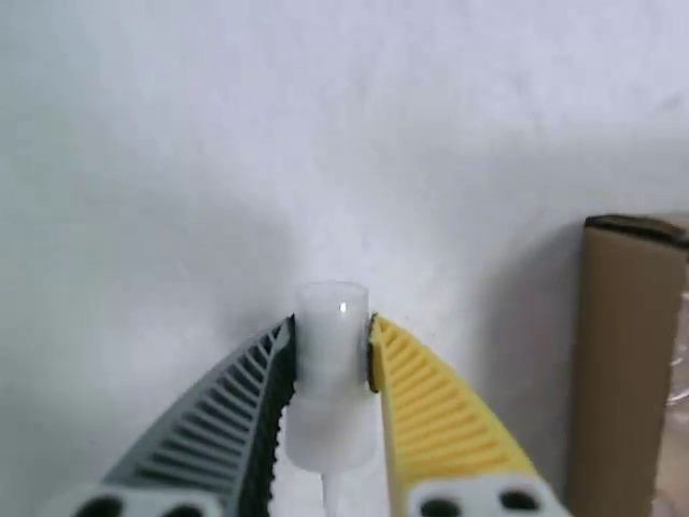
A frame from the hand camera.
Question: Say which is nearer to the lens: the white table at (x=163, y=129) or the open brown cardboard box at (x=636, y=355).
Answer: The open brown cardboard box is nearer the lens.

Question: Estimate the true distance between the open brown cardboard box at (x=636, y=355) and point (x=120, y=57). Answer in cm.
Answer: roughly 17.0 centimeters

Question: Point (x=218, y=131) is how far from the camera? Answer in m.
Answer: Roughly 0.149 meters from the viewpoint.

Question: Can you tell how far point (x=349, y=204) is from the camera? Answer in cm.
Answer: It's about 15.3 centimeters away.

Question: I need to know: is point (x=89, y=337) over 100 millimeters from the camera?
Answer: yes

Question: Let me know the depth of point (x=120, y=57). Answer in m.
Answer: I'd estimate 0.146 meters.

